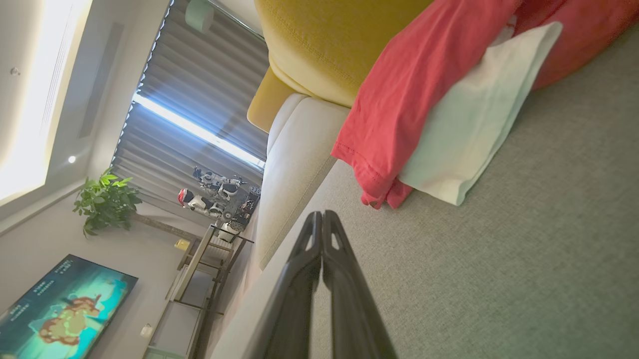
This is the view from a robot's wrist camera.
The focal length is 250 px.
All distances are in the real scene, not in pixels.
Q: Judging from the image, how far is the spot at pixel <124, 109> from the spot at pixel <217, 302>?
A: That's roughly 289.3 centimetres.
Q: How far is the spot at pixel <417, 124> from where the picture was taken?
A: Somewhere near 17.9 centimetres.
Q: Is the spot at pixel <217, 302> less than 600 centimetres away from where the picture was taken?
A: yep
